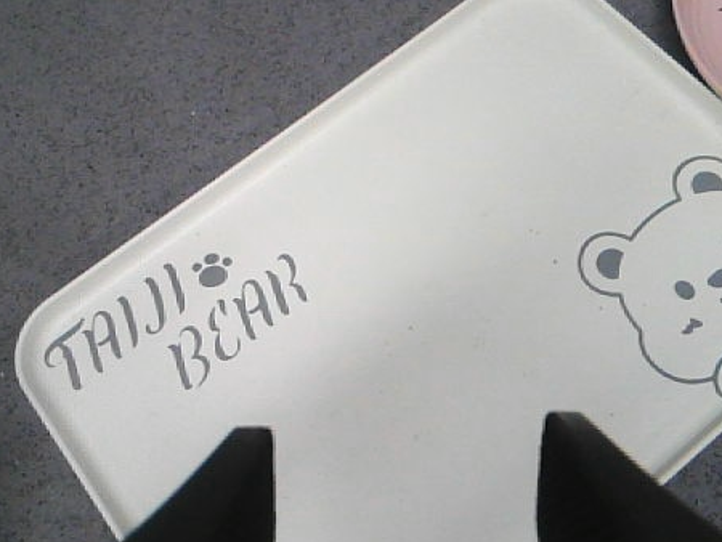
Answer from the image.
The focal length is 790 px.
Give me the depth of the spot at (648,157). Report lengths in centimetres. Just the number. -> 42.3
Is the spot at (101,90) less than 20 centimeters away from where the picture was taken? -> no
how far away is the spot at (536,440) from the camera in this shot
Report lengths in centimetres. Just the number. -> 37.6
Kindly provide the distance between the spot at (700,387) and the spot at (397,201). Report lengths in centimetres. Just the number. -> 18.0
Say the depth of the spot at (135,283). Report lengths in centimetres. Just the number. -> 43.1
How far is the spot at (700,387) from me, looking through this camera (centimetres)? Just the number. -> 37.6
